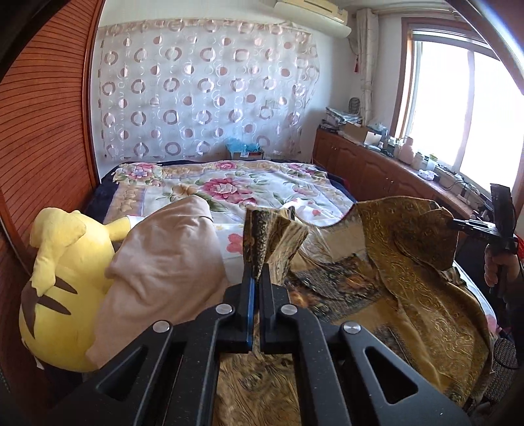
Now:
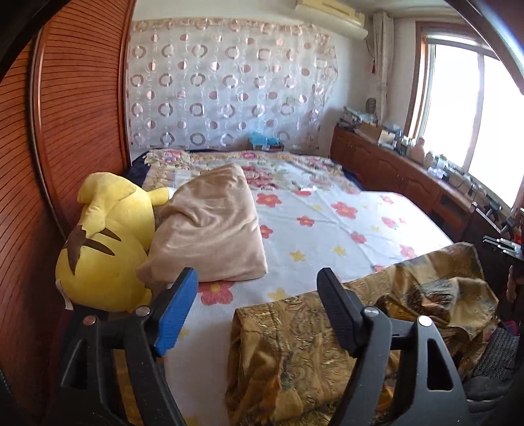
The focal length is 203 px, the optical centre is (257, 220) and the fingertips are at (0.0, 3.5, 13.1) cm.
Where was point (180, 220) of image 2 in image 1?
[124, 293]
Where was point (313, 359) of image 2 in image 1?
out of view
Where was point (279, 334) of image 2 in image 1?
out of view
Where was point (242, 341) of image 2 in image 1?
out of view
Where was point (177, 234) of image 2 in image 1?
[118, 320]
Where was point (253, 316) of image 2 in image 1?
out of view
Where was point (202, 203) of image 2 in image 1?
[152, 264]
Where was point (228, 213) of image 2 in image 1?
[184, 281]
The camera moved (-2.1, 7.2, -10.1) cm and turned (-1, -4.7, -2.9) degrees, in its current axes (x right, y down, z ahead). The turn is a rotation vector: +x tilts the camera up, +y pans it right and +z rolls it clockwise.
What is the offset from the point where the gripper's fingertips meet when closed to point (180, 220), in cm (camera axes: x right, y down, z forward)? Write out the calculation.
In image 1: (124, 293)
Lens distortion: too large to triangulate
Depth by eye ≈ 29.4 cm
Right of the camera ≈ -11.6 cm
Down from the camera ≈ 0.0 cm
From the fingertips = (right, down, depth) - fingertips = (-11.6, 0.0, 29.4) - (0.0, 3.5, 13.1) = (-11.6, -3.5, 16.3) cm
Would the fingertips close on that exact spot? no
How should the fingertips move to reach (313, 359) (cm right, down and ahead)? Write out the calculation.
In image 1: out of view, so can't triangulate
Depth by eye ≈ 15.0 cm
Right of the camera ≈ 5.2 cm
Down from the camera ≈ 12.9 cm
From the fingertips = (right, down, depth) - fingertips = (5.2, 12.9, 15.0) - (0.0, 3.5, 13.1) = (5.2, 9.4, 1.9) cm
Would the fingertips close on that exact spot? no
